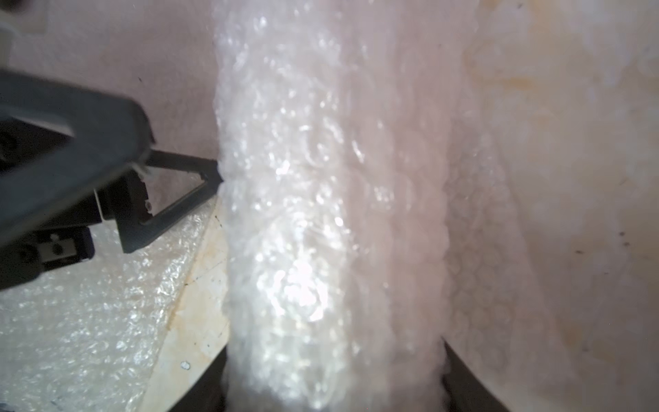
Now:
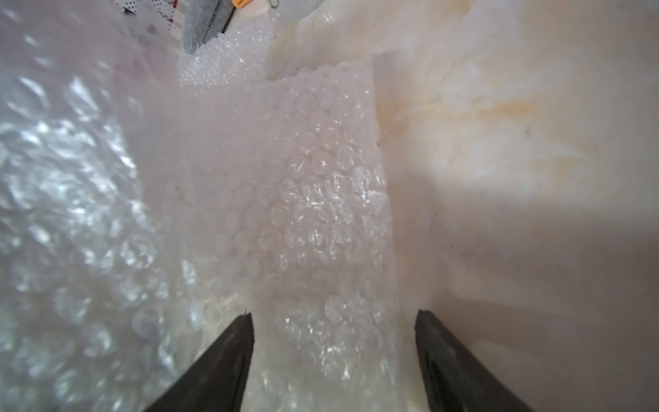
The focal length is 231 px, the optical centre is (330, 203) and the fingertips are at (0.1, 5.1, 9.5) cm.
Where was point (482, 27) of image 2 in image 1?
[507, 24]
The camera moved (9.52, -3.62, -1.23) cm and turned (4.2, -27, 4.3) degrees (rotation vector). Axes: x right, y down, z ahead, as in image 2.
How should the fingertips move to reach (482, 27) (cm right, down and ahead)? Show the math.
Match in image 1: (507, 24)
Lens distortion: small
Without the rotation = (507, 24) rotated by (-4.2, 27, -4.3) degrees = (743, -94)
Parallax in x = 743 - 482 = 261 px
Pixels from centre = 743 - 330 = 413 px
Depth = (focal length * move right - pixels from centre * move ahead) / parallax = (231 * 9.52 - 413 * (-1.23)) / 261 = (2199.12 - (-507.99)) / 261 = 2707.11 / 261 = 10.4 cm
Right of the camera ≈ 6.9 cm
Down from the camera ≈ -7.4 cm
Offset = (right, down, depth) - fingertips = (6.9, -7.4, 10.4) - (0.1, 5.1, 9.5) = (6.8, -12.5, 0.9) cm
Between the fingers? no
